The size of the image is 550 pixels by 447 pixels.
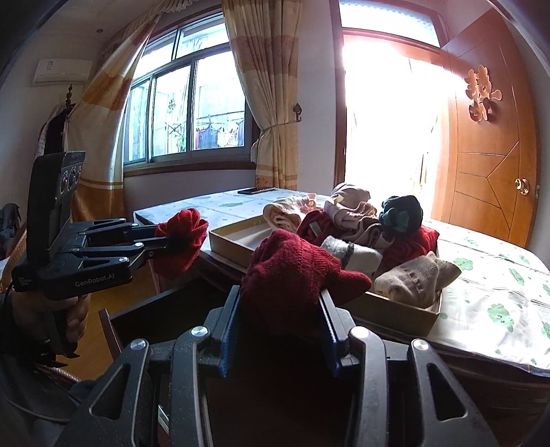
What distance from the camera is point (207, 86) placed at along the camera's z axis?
4.142 feet

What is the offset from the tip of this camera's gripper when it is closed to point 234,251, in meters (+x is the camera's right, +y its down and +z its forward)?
(-0.057, -0.015, 0.134)

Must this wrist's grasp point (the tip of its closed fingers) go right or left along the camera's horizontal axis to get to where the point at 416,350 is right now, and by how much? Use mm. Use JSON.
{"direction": "right", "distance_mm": 53}

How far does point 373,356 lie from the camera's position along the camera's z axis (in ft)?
0.20

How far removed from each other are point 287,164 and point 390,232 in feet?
3.63

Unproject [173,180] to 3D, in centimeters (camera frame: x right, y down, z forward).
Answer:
(-86.2, -44.3, 152.7)

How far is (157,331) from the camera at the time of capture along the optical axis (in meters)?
0.30

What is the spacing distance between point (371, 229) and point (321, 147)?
3.697 ft

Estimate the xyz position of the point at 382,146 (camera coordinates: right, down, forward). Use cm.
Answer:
(72.5, -61.8, 124.7)

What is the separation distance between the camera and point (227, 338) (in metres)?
0.08

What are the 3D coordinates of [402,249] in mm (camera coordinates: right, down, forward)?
(154, 18, 230)

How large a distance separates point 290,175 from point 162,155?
118.8cm

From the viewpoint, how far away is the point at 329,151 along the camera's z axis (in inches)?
48.55

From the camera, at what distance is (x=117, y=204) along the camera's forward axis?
160.0cm

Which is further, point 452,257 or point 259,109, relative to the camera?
point 259,109

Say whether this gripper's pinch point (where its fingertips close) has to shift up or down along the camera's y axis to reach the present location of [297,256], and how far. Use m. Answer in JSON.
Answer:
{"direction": "up", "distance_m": 0.025}

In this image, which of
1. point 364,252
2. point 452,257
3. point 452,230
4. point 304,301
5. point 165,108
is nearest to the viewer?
point 304,301

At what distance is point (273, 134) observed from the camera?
46.09 inches

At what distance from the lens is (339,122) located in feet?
3.76

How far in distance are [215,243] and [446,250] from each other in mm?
427

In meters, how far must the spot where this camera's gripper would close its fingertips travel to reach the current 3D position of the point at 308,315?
0.03

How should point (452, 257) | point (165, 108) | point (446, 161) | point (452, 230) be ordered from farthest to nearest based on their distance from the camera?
point (165, 108), point (446, 161), point (452, 230), point (452, 257)

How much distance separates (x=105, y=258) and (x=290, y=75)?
135.8cm

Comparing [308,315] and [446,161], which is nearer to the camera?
[308,315]

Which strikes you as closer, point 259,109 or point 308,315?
point 308,315

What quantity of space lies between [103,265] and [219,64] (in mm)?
1698

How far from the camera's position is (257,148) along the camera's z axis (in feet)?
3.94
